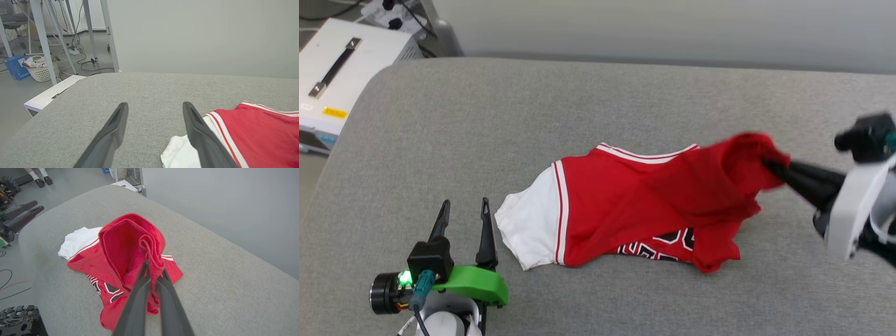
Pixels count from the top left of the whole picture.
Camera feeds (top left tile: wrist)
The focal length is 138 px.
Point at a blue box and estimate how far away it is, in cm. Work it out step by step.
Pixel: (16, 67)
Edges: (13, 55), (22, 79)
Size in pixels = √((22 - 13)² + (79 - 55)²) = 26 px
Real size ≈ 22.1 cm
Depth = focal length · real size / size in pixels = 138 · 22.1 / 26 = 117.3 cm
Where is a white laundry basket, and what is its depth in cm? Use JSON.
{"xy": [42, 72], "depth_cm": 113.4}
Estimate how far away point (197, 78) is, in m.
0.38
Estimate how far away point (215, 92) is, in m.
0.31
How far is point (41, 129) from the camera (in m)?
0.26
